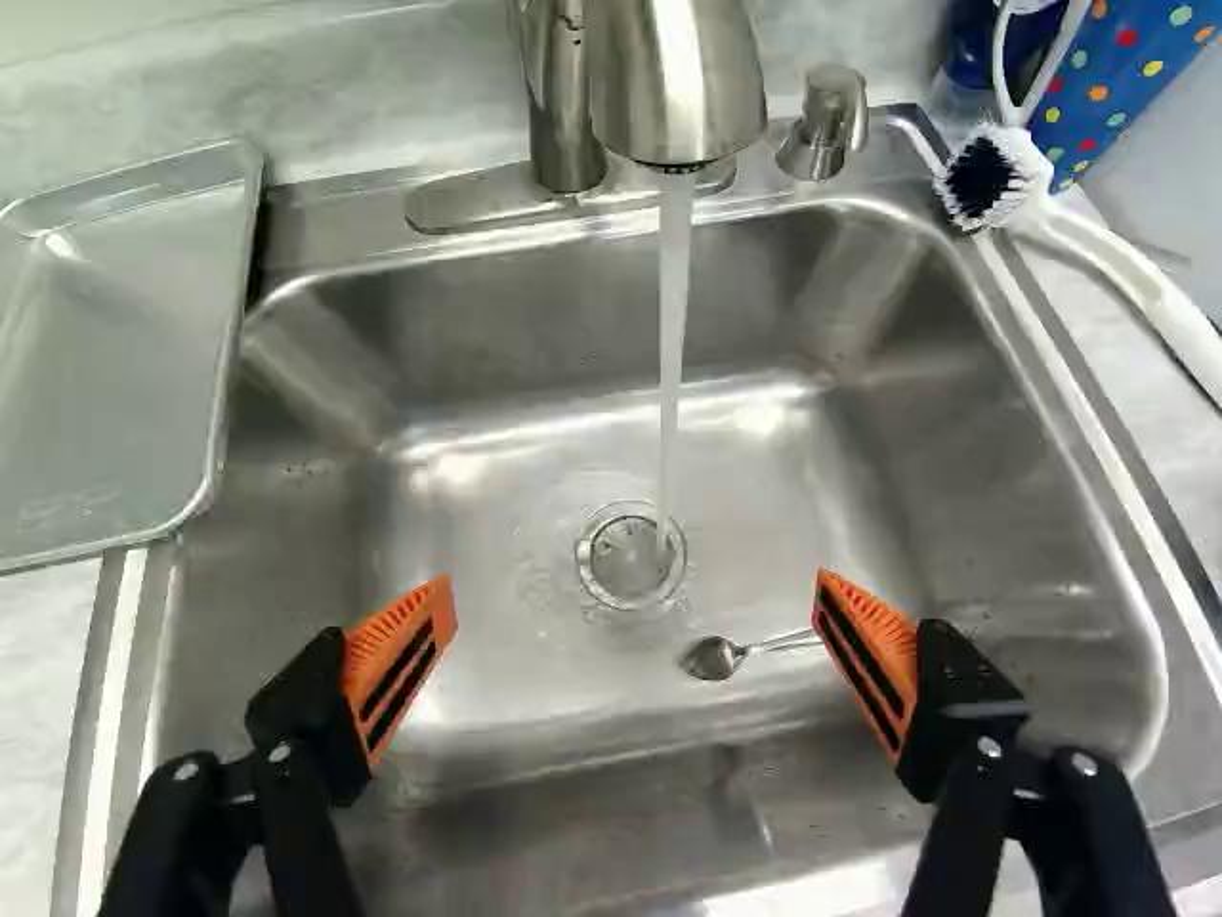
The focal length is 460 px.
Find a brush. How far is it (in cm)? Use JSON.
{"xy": [990, 186], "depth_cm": 30.2}
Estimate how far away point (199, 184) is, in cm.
35.7
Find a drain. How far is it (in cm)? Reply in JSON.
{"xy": [621, 572], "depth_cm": 46.9}
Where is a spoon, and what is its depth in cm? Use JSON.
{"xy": [715, 658], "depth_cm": 43.8}
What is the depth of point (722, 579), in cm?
46.5
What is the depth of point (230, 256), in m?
0.341
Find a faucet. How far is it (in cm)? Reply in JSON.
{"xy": [652, 81], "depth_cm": 12.0}
